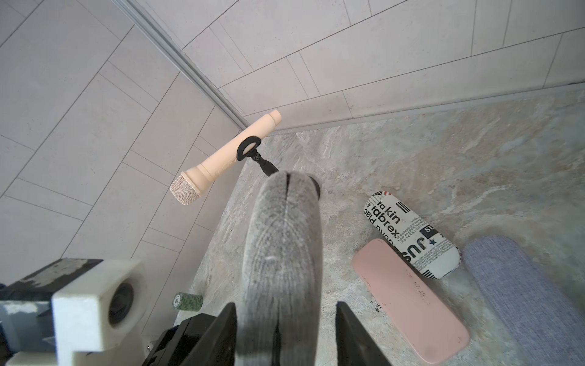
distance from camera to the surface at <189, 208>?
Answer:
It's about 70.0 centimetres away.
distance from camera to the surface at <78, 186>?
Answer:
It's about 49.6 centimetres away.
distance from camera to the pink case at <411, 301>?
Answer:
It's about 29.7 centimetres away.
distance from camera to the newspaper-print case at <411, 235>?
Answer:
It's about 32.5 centimetres away.
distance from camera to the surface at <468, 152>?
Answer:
It's about 36.2 centimetres away.
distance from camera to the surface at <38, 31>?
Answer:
It's about 43.5 centimetres away.
